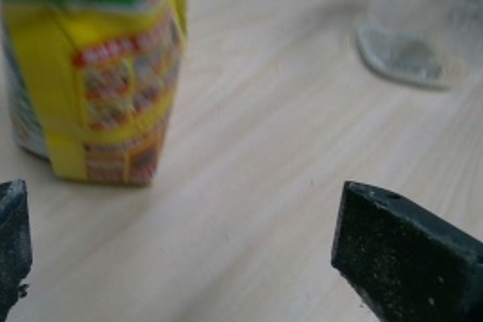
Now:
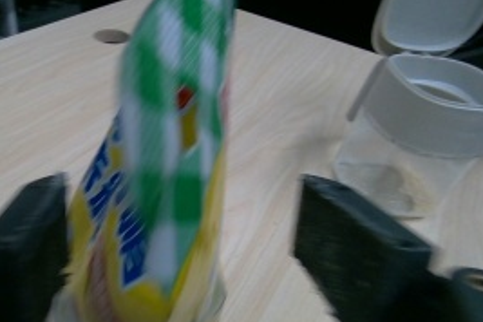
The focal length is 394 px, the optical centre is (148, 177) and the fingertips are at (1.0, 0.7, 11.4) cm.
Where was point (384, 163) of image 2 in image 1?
[417, 36]
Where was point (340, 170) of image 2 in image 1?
[366, 37]
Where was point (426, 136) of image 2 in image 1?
out of view
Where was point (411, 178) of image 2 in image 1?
[443, 52]
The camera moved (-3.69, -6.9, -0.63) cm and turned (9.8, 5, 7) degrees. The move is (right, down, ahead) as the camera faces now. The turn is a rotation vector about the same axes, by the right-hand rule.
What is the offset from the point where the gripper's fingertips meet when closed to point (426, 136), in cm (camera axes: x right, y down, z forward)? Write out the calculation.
Same point in image 1: out of view, so can't triangulate
Depth ≈ 25.7 cm
Right of the camera ≈ 18.3 cm
Down from the camera ≈ -2.7 cm
Offset = (right, down, depth) − fingertips = (18.3, -2.7, 25.7) − (1.0, 0.7, 11.4) = (17.3, -3.4, 14.3) cm
Would the fingertips close on that exact spot? no
